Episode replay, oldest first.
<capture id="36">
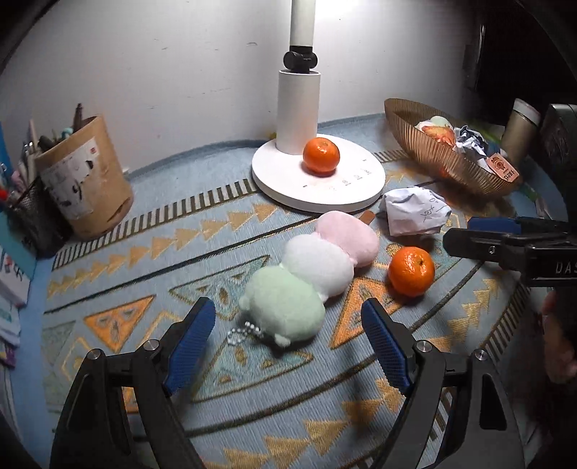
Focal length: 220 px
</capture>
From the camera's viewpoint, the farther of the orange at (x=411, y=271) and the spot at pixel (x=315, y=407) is the orange at (x=411, y=271).
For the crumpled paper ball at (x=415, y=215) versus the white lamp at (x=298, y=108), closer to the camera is the crumpled paper ball.
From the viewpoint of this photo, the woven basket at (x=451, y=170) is 0.202 metres away.
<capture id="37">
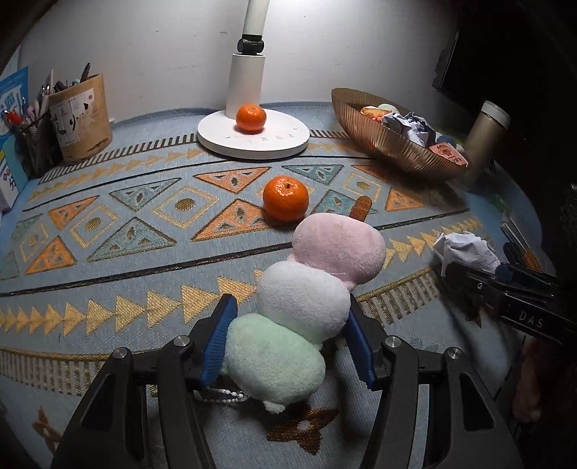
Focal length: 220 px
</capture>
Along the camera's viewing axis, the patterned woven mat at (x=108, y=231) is 0.152 metres out.
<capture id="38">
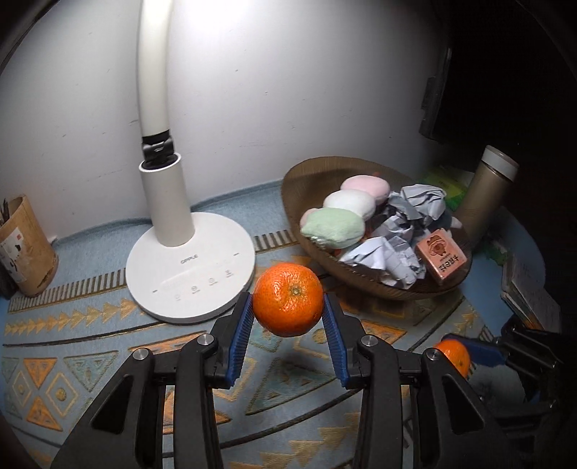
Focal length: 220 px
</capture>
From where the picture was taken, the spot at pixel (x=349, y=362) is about 0.068 metres away.
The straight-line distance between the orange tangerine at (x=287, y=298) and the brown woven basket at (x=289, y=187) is 0.194 metres.
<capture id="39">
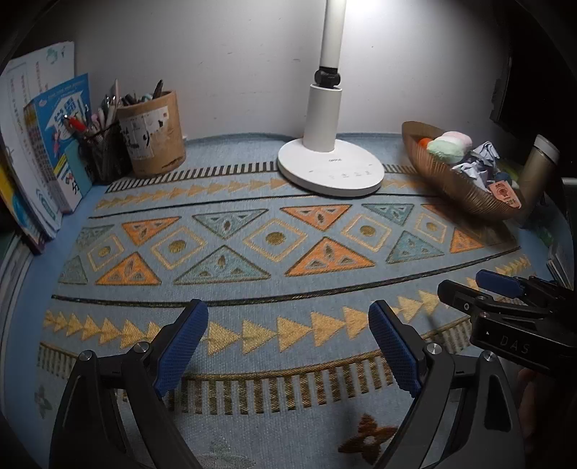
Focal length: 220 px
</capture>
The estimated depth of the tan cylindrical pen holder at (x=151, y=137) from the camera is 0.243 metres.
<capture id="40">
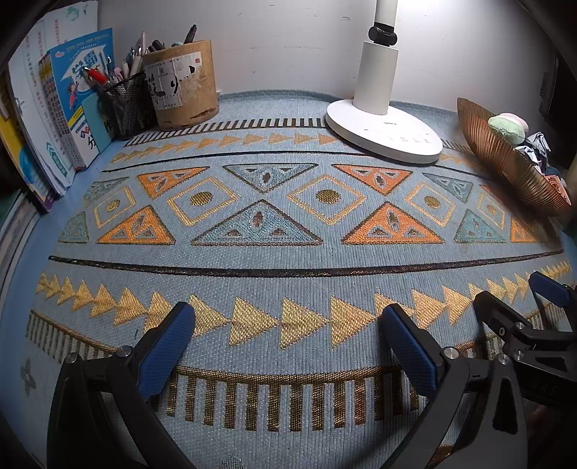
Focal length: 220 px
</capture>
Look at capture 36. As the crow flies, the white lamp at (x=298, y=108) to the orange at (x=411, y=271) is 0.192 metres.
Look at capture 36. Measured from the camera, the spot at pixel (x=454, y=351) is 0.121 metres away.
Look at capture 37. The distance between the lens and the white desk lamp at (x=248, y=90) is 0.250 metres.
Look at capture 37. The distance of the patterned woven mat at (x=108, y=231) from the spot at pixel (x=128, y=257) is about 0.042 metres.
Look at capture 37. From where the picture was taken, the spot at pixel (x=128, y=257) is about 0.142 metres away.
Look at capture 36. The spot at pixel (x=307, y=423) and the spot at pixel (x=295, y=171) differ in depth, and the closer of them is the spot at pixel (x=307, y=423).
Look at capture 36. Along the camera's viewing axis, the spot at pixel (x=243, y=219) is 0.205 metres out.
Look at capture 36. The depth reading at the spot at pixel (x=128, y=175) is 0.242 metres.
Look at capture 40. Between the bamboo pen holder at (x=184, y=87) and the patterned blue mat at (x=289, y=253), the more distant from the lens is the bamboo pen holder.
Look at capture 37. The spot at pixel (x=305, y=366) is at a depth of 0.087 metres.
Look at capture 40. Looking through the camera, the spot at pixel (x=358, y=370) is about 0.094 metres away.
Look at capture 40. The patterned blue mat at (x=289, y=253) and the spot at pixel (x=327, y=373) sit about 0.074 metres from each other.
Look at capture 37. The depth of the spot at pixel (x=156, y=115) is 0.285 metres.
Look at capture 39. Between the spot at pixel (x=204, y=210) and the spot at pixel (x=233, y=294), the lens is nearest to the spot at pixel (x=233, y=294).
